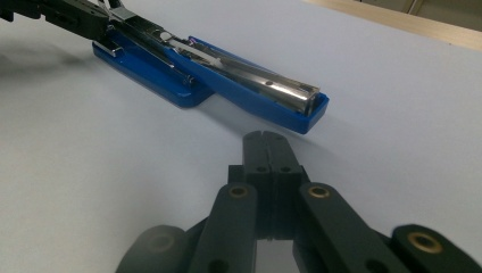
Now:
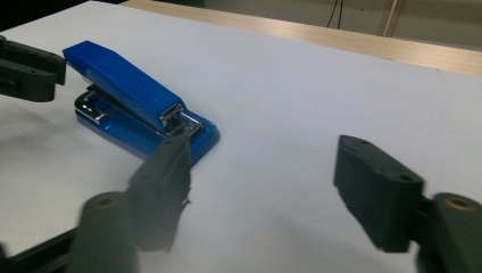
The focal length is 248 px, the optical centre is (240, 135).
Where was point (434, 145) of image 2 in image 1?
[433, 107]
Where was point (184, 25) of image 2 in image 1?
out of view
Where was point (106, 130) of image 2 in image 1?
[121, 63]
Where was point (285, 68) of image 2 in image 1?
[300, 28]
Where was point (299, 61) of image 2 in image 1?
[314, 24]
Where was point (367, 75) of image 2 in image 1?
[379, 42]
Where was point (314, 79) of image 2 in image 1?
[326, 40]
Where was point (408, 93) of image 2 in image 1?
[417, 62]
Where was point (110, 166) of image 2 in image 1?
[123, 95]
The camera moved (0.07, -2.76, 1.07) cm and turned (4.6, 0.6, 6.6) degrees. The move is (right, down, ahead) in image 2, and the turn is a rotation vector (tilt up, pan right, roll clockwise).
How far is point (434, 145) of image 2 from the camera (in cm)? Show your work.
In image 1: (433, 107)
Lens distortion: small
With the camera's turn undone = (433, 107) rotated by (-4.6, -0.6, -6.6) degrees = (424, 106)
Shift in y = 106 − 145 = -39 px
Pixels from centre = 106 − 135 = -29 px
Depth = (focal length × move down − pixels from centre × move ahead) ÷ shift = (248 × (-2.76) − (-29) × 1.07) ÷ (-39) = (-684.48 − (-31.03)) ÷ (-39) = -653.45 ÷ (-39) = 16.8 cm
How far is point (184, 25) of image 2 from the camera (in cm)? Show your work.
In image 1: out of view, so can't triangulate
Estimated depth ≈ 35.9 cm
